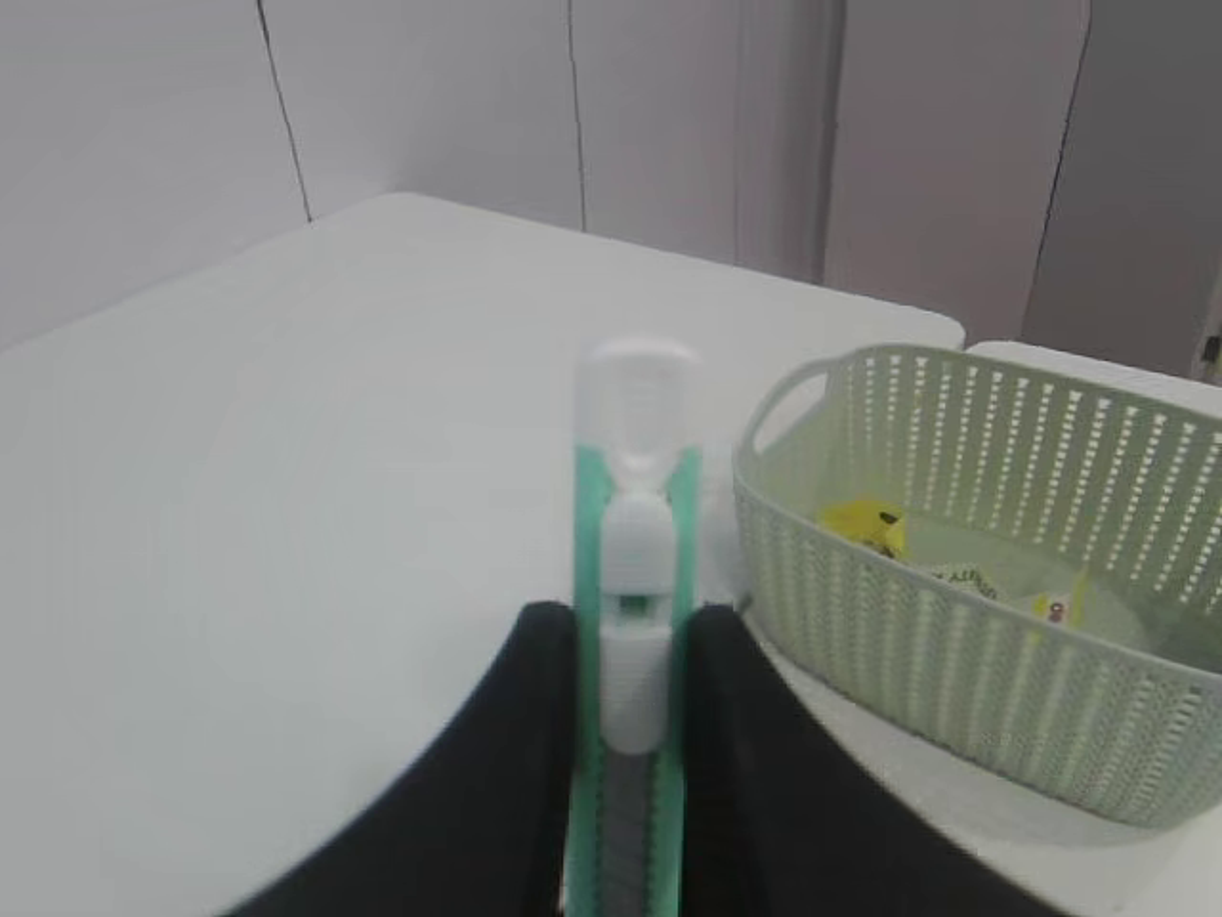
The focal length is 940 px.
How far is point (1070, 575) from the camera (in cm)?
43.5
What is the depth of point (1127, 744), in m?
0.30
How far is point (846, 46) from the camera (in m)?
1.43
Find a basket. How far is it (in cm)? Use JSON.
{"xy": [1066, 472], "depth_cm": 42.8}
